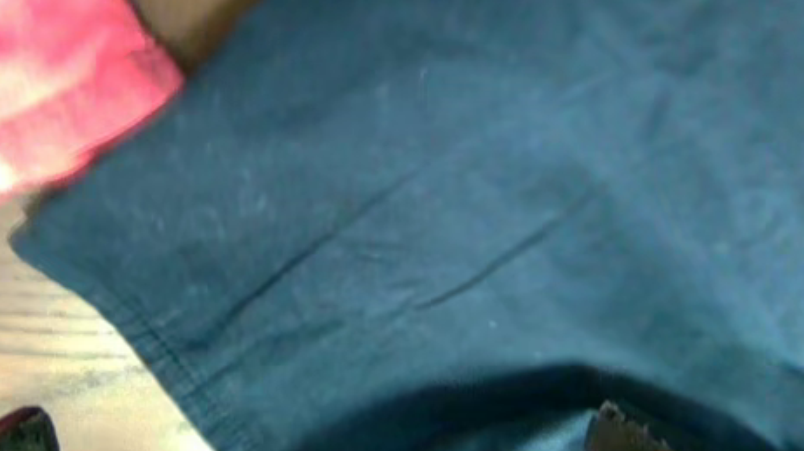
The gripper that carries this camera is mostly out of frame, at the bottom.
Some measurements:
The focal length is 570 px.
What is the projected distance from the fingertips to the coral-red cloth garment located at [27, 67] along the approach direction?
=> 10.8 centimeters
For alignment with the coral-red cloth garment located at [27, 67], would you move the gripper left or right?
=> left
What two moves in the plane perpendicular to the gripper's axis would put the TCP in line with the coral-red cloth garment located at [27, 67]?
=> left 9.1 centimeters; up 4.2 centimeters
